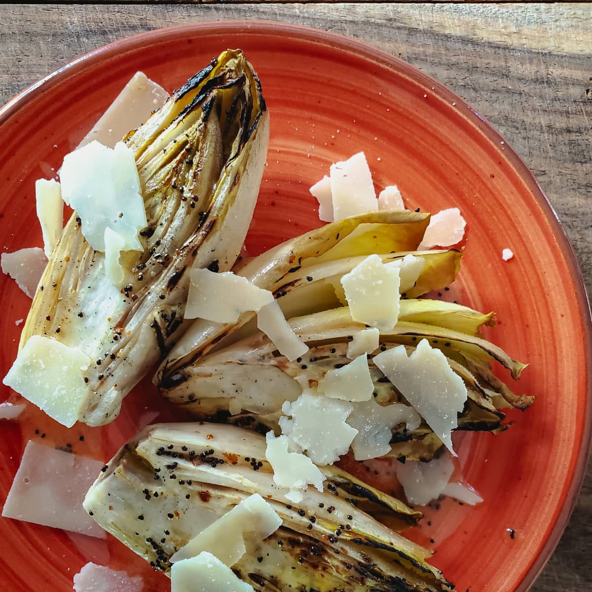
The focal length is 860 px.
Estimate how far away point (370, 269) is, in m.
0.304
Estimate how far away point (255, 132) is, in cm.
30.7
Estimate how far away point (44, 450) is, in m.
0.332
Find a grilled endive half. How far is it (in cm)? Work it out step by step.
Pixel: (174, 240)
Edges: (79, 417), (251, 68)
Apparent span = sqrt((251 - 79)^2 + (417 - 68)^2) = 389 px
Actual span ≈ 13.8 cm
Depth = focal length * actual span / apparent span = 860 * 13.8 / 389 = 30.5 cm
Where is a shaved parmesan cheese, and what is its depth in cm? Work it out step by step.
Pixel: (426, 385)
Edges: (396, 347), (455, 455)
Apparent span = sqrt((455 - 396)^2 + (455 - 347)^2) = 123 px
Actual span ≈ 4.4 cm
Depth = focal length * actual span / apparent span = 860 * 4.4 / 123 = 30.8 cm
